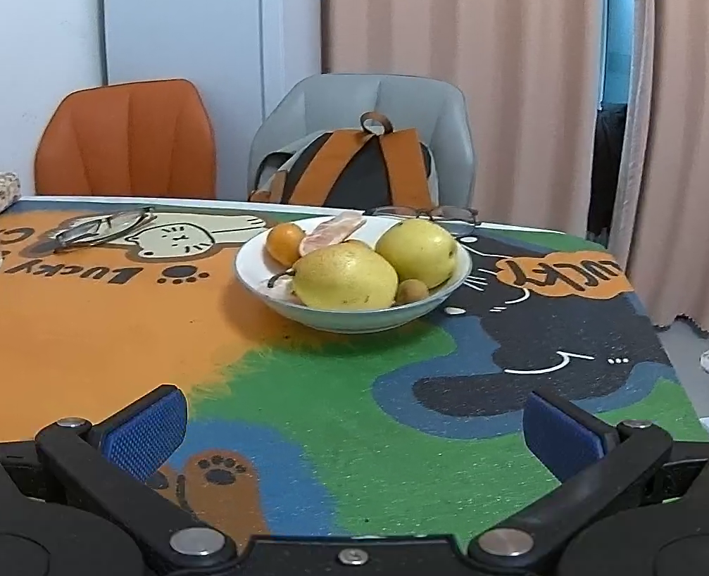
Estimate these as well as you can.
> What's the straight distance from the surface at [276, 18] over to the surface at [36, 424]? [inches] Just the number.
44.6
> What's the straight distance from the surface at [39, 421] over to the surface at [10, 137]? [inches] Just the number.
39.7
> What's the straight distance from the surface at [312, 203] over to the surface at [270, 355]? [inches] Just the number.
21.6
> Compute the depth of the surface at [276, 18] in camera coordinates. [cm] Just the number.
114.8
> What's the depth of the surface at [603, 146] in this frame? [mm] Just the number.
1589
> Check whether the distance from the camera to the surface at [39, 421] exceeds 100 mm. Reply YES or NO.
YES
